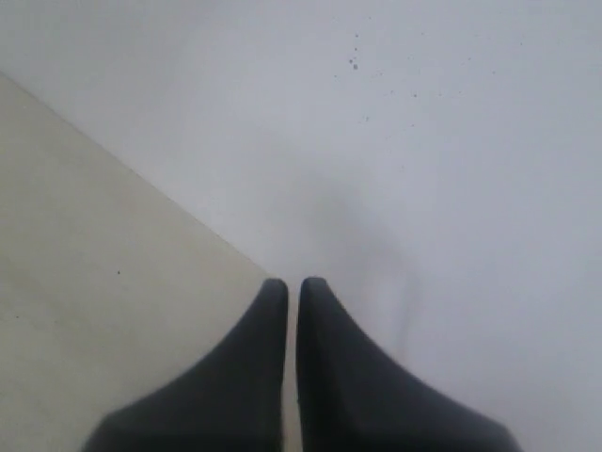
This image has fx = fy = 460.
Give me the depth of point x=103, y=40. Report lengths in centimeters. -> 58.9 centimeters.
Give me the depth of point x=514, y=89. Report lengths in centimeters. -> 59.1 centimeters.
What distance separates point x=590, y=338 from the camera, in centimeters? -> 76.9 centimeters.
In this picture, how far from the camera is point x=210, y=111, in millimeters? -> 622 millimeters.
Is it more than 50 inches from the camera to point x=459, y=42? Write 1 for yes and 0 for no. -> 0
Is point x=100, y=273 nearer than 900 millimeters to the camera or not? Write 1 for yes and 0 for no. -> 1
